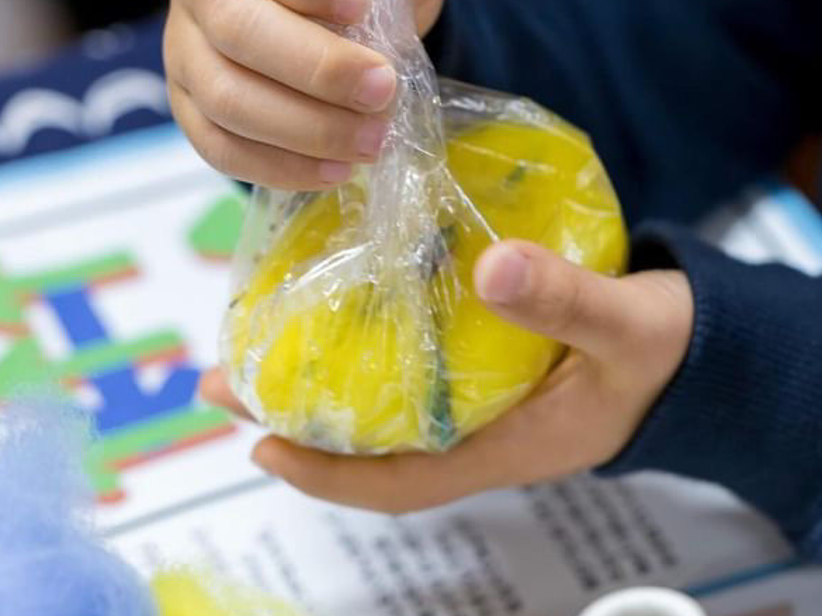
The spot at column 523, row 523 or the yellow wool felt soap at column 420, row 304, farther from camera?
That's the spot at column 523, row 523.
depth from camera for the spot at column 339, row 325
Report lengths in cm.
Approximately 64.1cm.
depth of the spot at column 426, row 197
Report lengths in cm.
65.2cm or so.
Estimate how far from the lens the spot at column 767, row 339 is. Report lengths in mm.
Close to 688mm.
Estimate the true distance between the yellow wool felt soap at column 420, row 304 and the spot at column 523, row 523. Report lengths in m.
roughly 0.124m
